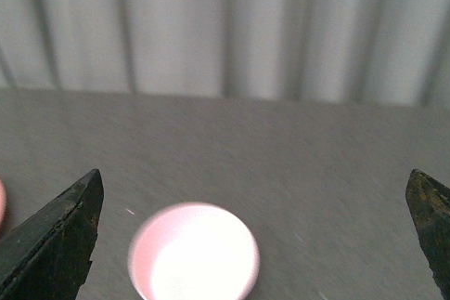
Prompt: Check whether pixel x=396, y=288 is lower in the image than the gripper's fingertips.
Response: Yes.

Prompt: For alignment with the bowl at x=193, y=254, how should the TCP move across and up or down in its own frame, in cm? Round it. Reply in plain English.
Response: Move 4cm to the left and 29cm down.

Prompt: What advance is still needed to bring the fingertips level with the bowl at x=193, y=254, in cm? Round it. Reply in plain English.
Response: Estimated 19cm.

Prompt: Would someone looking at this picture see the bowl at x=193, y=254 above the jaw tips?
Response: No.

